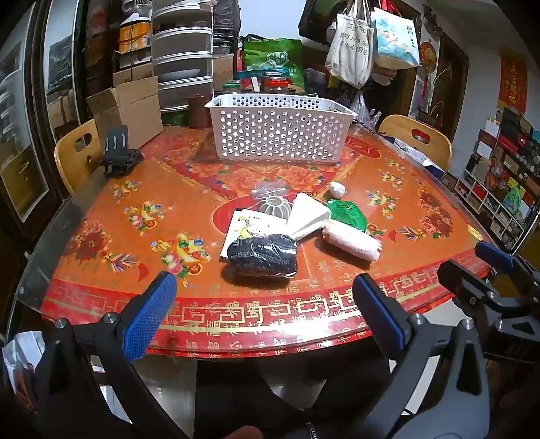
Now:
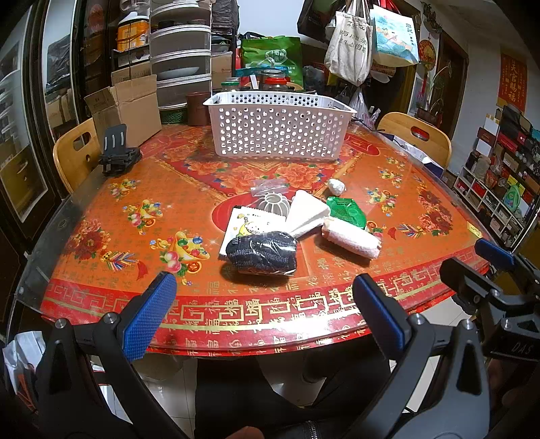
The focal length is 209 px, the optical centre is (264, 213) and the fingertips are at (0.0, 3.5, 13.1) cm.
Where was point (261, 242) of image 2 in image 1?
[262, 244]
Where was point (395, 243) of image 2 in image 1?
[395, 246]
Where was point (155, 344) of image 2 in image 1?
[155, 345]
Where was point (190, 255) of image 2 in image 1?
[191, 257]
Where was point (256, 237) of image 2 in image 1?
[257, 239]
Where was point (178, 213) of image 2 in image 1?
[179, 215]
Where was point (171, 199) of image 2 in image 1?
[172, 201]
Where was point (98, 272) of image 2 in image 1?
[99, 273]
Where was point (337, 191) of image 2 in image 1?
[338, 194]
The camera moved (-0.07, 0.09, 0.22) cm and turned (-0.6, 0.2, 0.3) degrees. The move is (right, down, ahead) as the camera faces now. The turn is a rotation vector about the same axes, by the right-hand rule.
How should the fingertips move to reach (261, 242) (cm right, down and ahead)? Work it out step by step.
In image 1: (262, 244)
Lens distortion: small
With the camera's turn undone = (262, 244) rotated by (0.6, -0.2, -0.3) degrees = (261, 242)
Shift in x = 261 - 261 = 0 px, too small to triangulate
Depth by eye ~ 20.1 cm
Right of the camera = (x - centre x) * depth / focal length = (261 - 264) * 20.1 / 209 = -0.3 cm
Down from the camera = (y - centre y) * depth / focal length = (242 - 213) * 20.1 / 209 = 2.8 cm
Offset = (right, down, depth) - fingertips = (-0.3, 2.8, 20.1) - (0.0, 3.5, 13.1) = (-0.3, -0.7, 7.0) cm
Between the fingers? no
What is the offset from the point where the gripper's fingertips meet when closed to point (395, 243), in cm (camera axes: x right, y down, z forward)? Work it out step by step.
In image 1: (395, 246)
Lens distortion: too large to triangulate
Depth by eye ~ 26.0 cm
Right of the camera ~ 19.1 cm
Down from the camera ~ 4.4 cm
Offset = (right, down, depth) - fingertips = (19.1, 4.4, 26.0) - (0.0, 3.5, 13.1) = (19.1, 0.9, 12.9) cm
Between the fingers? no
